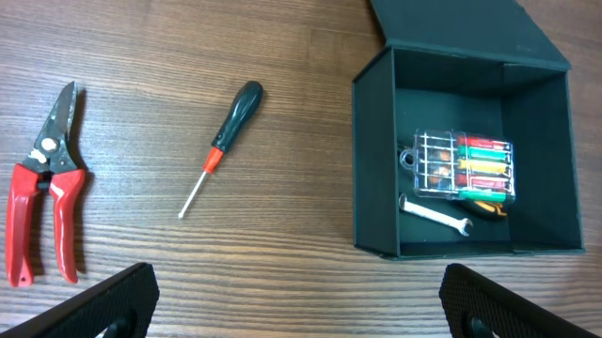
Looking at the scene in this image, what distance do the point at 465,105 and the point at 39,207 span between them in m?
0.445

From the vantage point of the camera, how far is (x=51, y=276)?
0.831 feet

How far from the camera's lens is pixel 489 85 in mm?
335

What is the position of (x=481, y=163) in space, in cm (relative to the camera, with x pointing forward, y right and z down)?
(31.5, 18.7, -0.6)

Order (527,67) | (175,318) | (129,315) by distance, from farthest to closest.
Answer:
(527,67) > (175,318) > (129,315)

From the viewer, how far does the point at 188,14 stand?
0.304m

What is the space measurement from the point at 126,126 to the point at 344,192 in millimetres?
219

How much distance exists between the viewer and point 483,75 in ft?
1.016

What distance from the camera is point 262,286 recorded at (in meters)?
0.290

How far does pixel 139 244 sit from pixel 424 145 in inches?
11.21

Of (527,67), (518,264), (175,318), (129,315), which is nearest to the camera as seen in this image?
(129,315)

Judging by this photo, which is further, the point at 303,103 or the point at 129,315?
the point at 303,103

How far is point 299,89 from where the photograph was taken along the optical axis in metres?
0.320

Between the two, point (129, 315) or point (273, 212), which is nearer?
point (129, 315)

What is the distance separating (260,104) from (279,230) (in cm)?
12.8

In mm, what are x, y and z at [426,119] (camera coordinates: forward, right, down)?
(348, 143, -57)

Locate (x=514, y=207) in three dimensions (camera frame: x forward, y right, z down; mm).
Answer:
(349, 246, 44)

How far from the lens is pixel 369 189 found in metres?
0.286

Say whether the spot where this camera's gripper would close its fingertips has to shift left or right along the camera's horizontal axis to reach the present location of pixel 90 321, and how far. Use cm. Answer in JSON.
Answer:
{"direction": "left", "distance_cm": 4.5}

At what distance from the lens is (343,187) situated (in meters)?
0.318

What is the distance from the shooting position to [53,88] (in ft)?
0.884

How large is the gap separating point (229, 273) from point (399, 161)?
0.647 feet

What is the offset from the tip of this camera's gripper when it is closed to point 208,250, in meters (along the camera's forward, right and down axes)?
(0.188, -0.085, 0.041)

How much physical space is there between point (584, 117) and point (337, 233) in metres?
0.379

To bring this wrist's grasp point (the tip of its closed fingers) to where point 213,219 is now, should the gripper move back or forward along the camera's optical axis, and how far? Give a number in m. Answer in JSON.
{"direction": "forward", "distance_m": 0.192}

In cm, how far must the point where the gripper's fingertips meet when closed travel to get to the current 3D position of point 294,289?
21.8
